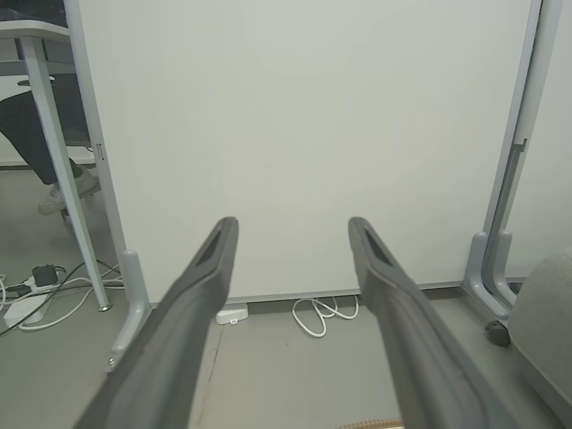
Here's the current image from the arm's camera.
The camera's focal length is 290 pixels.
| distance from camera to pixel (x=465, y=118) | 26 in |
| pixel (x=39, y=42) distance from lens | 28 in |
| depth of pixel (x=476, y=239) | 31 in |
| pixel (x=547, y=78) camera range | 25 in |
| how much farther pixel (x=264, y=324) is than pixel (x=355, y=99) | 8 in |
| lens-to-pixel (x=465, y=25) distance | 23 in |
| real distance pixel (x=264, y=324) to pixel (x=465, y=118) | 30 in |
